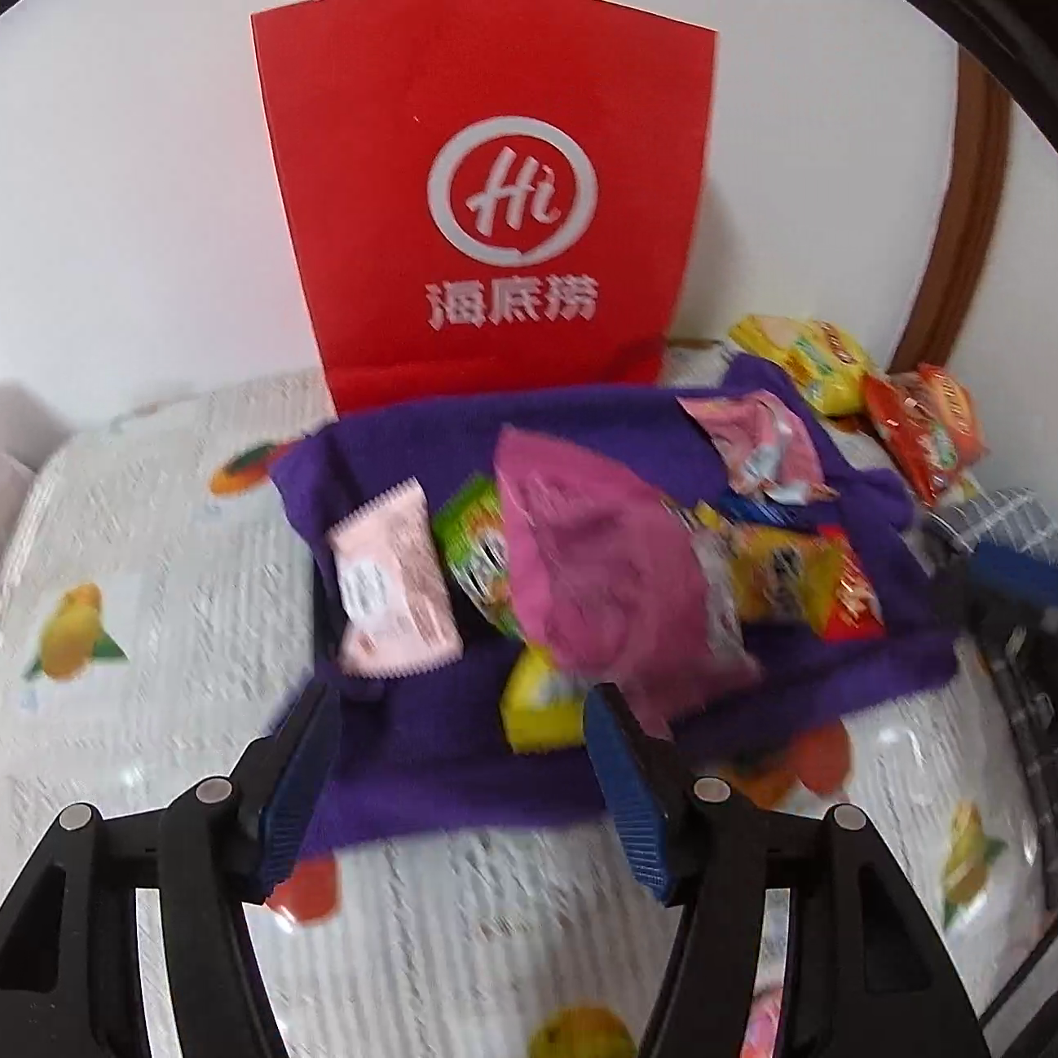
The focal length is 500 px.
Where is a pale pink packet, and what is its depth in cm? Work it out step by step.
Location: (394, 582)
Edges: (340, 595), (440, 570)
Apparent size = sqrt((440 - 340)^2 + (595 - 570)^2) = 103 px
Real size: about 4.4 cm
Depth = focal length * real size / apparent size = 500 * 4.4 / 103 = 21.4 cm
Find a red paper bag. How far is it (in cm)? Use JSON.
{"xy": [486, 195], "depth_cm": 19.5}
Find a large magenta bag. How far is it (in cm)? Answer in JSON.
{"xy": [592, 578], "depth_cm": 16.7}
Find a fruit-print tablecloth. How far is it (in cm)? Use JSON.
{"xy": [145, 651], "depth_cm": 22.8}
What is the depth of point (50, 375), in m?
0.31
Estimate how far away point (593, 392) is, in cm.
28.3
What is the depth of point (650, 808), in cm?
7.1
